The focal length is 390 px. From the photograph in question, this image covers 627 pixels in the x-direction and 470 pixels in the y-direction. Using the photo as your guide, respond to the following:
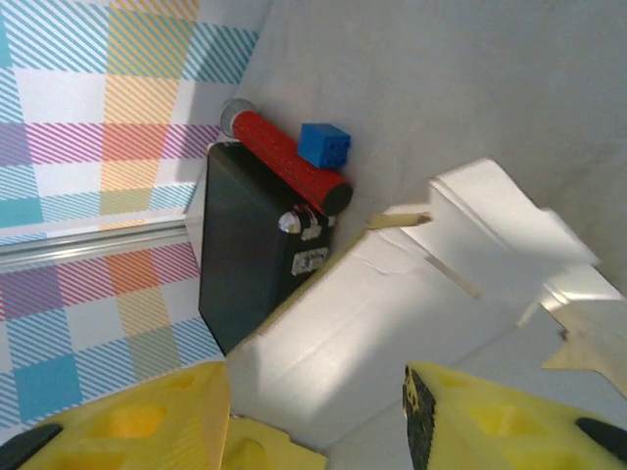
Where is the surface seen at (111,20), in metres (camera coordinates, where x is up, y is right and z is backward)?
(0.222, -0.203, -0.391)

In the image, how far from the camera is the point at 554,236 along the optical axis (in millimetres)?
187

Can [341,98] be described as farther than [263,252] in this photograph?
No

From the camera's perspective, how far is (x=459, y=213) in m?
0.188

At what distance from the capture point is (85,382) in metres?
0.676

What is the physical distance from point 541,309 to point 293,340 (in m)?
0.156

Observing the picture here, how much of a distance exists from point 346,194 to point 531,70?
182 millimetres

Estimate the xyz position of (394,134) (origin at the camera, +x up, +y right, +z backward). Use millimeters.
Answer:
(85, 72, -323)

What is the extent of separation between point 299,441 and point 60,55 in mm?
451

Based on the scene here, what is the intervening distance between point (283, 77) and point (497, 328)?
34.4 cm

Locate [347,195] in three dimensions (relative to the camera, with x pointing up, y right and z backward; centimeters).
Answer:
(4.0, 3.7, -37.2)

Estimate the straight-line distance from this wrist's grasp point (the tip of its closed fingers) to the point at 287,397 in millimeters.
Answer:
205

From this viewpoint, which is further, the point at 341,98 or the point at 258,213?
the point at 258,213

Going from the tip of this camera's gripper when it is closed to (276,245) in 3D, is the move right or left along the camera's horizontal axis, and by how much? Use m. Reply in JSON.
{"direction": "left", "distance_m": 0.033}

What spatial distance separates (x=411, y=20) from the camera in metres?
0.290

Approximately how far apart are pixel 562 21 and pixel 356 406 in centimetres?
28.3

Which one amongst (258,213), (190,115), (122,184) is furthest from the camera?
(122,184)

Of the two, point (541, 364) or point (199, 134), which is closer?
point (541, 364)

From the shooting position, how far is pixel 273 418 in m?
0.295

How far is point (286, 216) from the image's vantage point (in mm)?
367

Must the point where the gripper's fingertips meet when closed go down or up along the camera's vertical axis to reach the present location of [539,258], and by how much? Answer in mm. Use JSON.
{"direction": "up", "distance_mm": 24}

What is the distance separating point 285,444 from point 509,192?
0.808ft

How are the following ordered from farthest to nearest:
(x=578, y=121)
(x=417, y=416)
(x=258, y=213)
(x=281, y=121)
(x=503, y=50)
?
1. (x=281, y=121)
2. (x=258, y=213)
3. (x=503, y=50)
4. (x=578, y=121)
5. (x=417, y=416)

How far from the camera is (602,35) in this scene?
0.199 m

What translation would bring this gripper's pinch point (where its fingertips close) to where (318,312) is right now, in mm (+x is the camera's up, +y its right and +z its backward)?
(-11, 4, -138)

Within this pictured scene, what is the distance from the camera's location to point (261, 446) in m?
0.288

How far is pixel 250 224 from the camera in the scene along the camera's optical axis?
42.3cm
